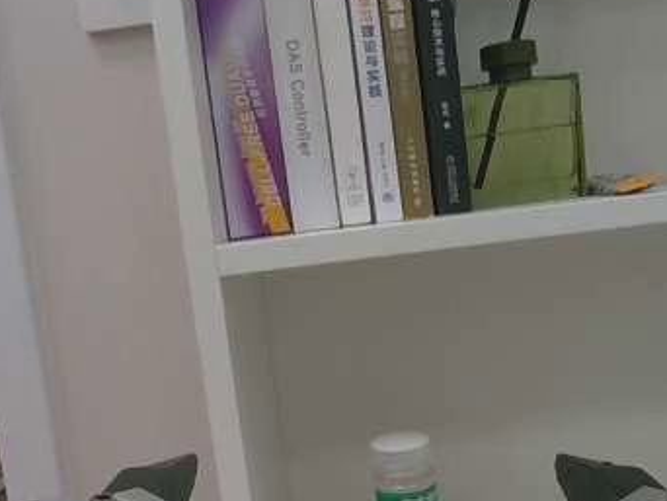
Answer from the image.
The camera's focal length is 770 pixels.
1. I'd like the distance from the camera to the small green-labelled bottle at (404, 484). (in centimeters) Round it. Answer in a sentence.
From the viewpoint of this photo, the small green-labelled bottle at (404, 484) is 48 centimeters away.
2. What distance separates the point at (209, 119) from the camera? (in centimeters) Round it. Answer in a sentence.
The depth of the point at (209, 119) is 49 centimeters.
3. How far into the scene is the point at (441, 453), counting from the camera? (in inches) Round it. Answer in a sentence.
The point at (441, 453) is at a depth of 28 inches.
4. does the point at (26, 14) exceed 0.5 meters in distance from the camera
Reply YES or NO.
YES.
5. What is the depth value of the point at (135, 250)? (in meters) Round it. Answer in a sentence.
The range from the camera to the point at (135, 250) is 0.70 meters.
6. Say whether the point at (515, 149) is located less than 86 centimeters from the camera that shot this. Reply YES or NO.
YES.
